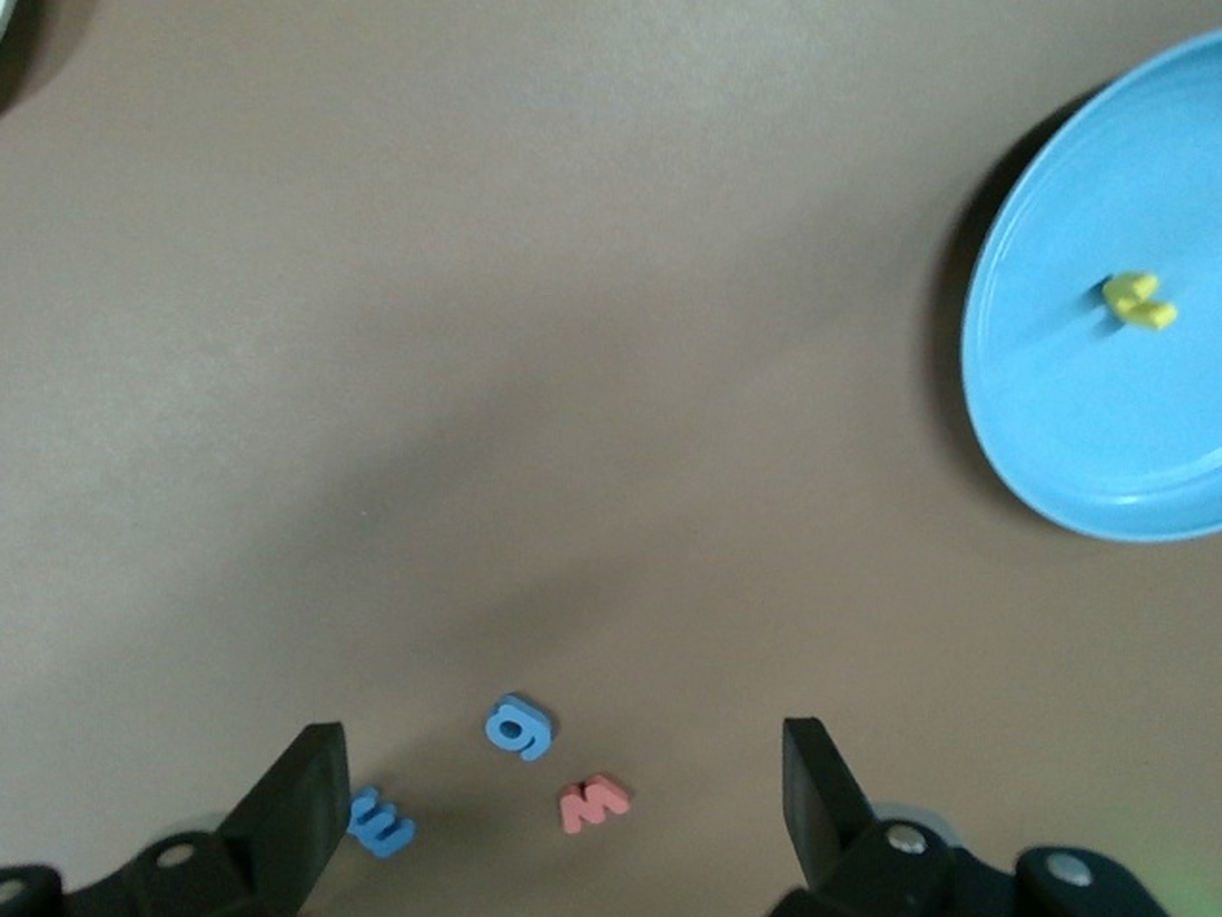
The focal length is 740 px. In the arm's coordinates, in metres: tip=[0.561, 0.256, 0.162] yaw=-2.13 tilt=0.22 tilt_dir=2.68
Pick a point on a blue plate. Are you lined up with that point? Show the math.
Blue plate: at (1087, 423)
Going straight down, the gripper lands at: (577, 474)
Offset right in the image ≈ 0.222 m
Offset up in the image ≈ 0.020 m
Image right, in the arm's axes = (cos(yaw), sin(yaw)) = (cos(-2.13), sin(-2.13)) = (-0.531, -0.848)
Image up, in the arm's axes = (-sin(yaw), cos(yaw)) = (0.848, -0.531)
Move = offset right × image right + offset up × image up = 0.222 × (-0.531, -0.848) + 0.020 × (0.848, -0.531) = (-0.101, -0.199) m
Target = tip + move = (0.561, 0.256) + (-0.101, -0.199) = (0.460, 0.057) m
Length of the move = √((-0.101)² + (-0.199)²) = 0.223 m
Lined up (within 0.02 m)? 0.223 ≥ 0.02, so no
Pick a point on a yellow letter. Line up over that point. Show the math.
Yellow letter: at (1140, 300)
Going straight down, the gripper lands at: (577, 474)
Offset right in the image ≈ 0.222 m
Offset up in the image ≈ 0.074 m
Image right, in the arm's axes = (cos(yaw), sin(yaw)) = (cos(-2.13), sin(-2.13)) = (-0.531, -0.848)
Image up, in the arm's axes = (-sin(yaw), cos(yaw)) = (0.848, -0.531)
Move = offset right × image right + offset up × image up = 0.222 × (-0.531, -0.848) + 0.074 × (0.848, -0.531) = (-0.055, -0.228) m
Target = tip + move = (0.561, 0.256) + (-0.055, -0.228) = (0.506, 0.028) m
Length of the move = √((-0.055)² + (-0.228)²) = 0.235 m
Lined up before the move (within 0.02 m)? 0.235 ≥ 0.02, so no
